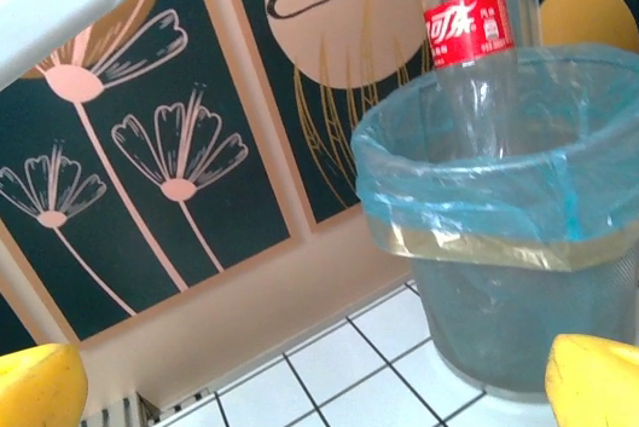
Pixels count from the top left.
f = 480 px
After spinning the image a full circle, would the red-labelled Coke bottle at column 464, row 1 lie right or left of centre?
Right
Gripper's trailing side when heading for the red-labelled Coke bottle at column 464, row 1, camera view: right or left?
Left
